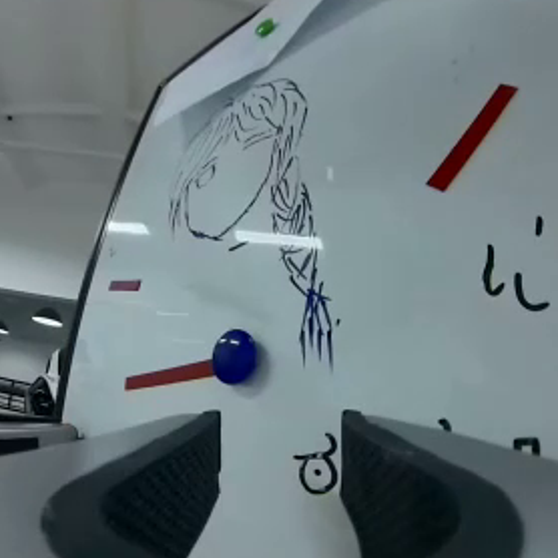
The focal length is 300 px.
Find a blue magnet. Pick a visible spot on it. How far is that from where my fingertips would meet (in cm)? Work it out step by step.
Where the fingertips would meet: pixel (265, 402), depth ≈ 10.7 cm
Blue magnet: pixel (233, 354), depth ≈ 15.0 cm
Forward = object depth - fingertip depth = 15.0 - 10.7 = 4.3 cm
Right of the fingertips ≈ -1.9 cm
Down from the fingertips ≈ -0.5 cm
Distance = √(forward² + right² + down²) = √(4.3² + (-1.9)² + (-0.5)²) = 4.7 cm
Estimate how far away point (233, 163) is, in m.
0.243
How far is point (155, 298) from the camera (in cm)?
23.1
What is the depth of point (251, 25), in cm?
38.0
